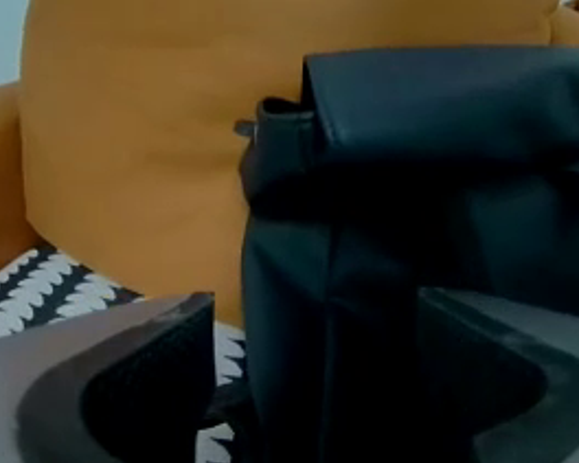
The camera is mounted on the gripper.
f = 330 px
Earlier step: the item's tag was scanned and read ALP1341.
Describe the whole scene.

A dark, smooth item with a folded top stands against a large orange cushion. Beneath it is a black-and-white patterned fabric. Two gripper fingers with dark pads come in from the lower left and lower right.

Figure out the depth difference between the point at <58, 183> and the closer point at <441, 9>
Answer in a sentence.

Relative to the point at <441, 9>, the point at <58, 183> is further back by 138 millimetres.

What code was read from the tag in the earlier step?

The tag read ALP1341.

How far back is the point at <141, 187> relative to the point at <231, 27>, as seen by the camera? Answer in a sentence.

The additional distance from the camera to the point at <141, 187>, beyond the point at <231, 27>, is 82 millimetres.

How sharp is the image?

It is rather soft and slightly blurry.

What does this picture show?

A dark, leather-like item with a folded-over top stands in front of an orange cushion, with gripper fingers reaching in from the bottom.

